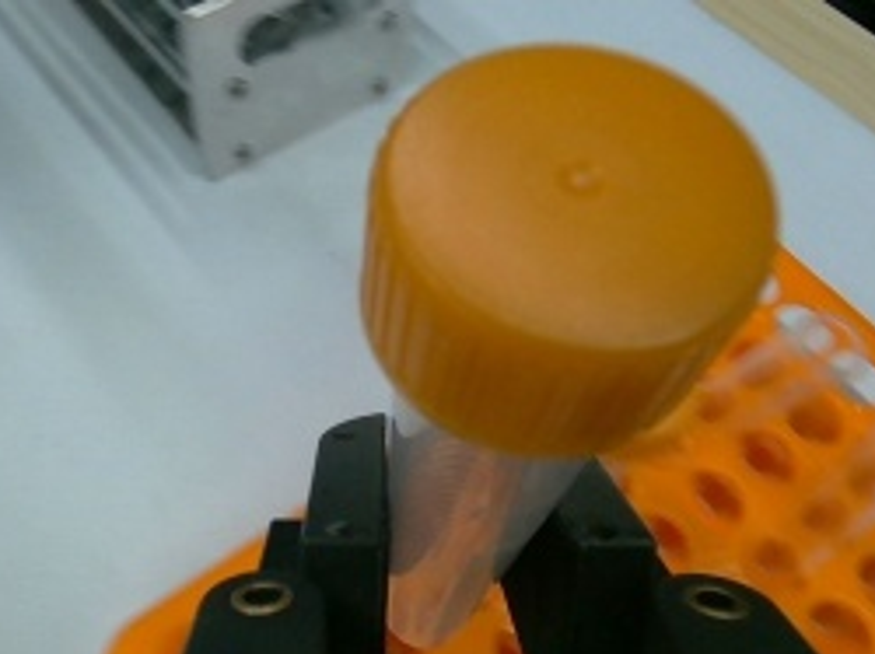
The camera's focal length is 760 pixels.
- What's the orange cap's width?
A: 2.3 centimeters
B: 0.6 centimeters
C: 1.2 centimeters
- A
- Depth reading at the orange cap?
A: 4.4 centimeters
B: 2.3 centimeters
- A
